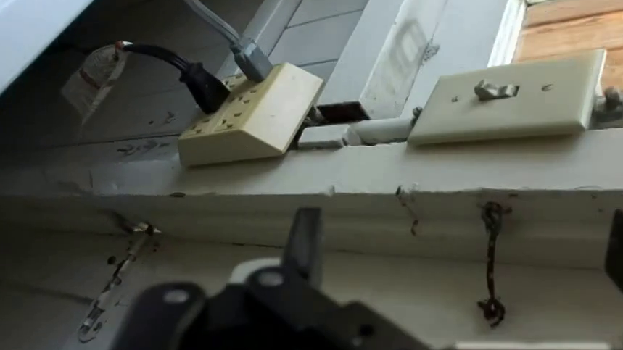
The outlet seen at (251, 117) lies at roughly 41.0 cm from the camera.
The camera sees the switch plate seen at (508, 98) at a depth of 30.9 cm.
Along the camera's viewing axis, pixel (307, 295) is 11.0 cm out.
Between pixel (279, 135) and the hook seen at (491, 262), the one lying at greater depth is pixel (279, 135).
The direct distance between the outlet seen at (251, 117) and the hook seen at (491, 262) works out to 20.9 cm.
